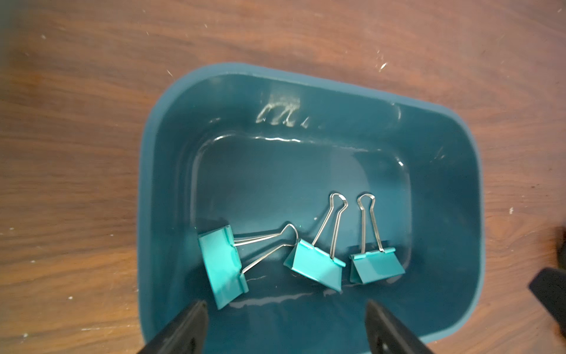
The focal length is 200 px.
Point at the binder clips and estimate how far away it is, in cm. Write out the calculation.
Pixel: (316, 267)
Opposite edges: (311, 278), (347, 203)
Size in the image = sqrt((347 - 311)**2 + (278 - 203)**2) = 83 px
Physical size ~ 7.6 cm
Distance = focal length * physical size / size in the image = 200 * 7.6 / 83 = 18.3 cm
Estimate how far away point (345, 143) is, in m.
0.20
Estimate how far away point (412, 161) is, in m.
0.22
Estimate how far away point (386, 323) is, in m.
0.07
